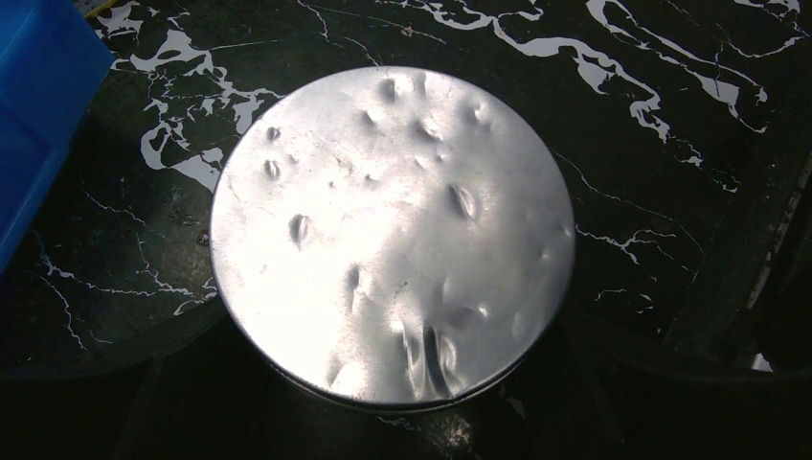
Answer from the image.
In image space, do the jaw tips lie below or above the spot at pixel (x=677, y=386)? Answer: Above.
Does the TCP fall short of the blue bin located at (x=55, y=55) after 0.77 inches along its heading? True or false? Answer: True.
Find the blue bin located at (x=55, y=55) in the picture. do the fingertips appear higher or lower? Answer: Lower.
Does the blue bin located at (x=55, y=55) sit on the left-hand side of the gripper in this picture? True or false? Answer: True.
